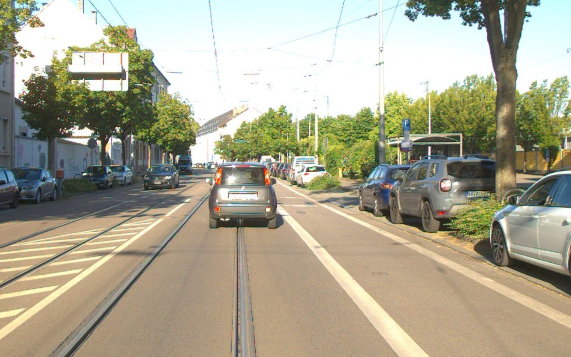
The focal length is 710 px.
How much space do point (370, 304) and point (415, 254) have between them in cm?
449

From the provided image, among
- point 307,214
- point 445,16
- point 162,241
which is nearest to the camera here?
point 162,241

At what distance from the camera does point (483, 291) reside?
871cm

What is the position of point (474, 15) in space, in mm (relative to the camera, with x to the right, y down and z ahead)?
(4317, -3571, 16295)

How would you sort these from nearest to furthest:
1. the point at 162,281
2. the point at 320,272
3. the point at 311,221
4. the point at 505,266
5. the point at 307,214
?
the point at 162,281, the point at 320,272, the point at 505,266, the point at 311,221, the point at 307,214

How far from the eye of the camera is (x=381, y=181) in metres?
20.8

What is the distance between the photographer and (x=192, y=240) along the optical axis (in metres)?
13.9

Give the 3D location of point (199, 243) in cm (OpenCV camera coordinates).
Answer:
(-164, 118, 1350)

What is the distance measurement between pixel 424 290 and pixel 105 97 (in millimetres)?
39740

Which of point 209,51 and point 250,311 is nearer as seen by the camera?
point 250,311

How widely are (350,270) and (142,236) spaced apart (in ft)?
19.8

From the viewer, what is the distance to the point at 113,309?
751cm

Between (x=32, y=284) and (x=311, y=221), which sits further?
(x=311, y=221)

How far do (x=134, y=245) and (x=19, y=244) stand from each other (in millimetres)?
2310

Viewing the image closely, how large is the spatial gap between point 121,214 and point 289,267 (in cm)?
1136

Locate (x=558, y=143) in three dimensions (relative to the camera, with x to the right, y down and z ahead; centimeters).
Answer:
(2330, -290, 6140)

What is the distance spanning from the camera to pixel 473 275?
10.0m

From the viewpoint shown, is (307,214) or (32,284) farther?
(307,214)

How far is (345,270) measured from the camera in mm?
10297

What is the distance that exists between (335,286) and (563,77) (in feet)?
190

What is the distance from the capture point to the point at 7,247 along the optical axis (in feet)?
42.5

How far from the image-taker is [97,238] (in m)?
14.5

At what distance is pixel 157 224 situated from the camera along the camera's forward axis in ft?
57.9
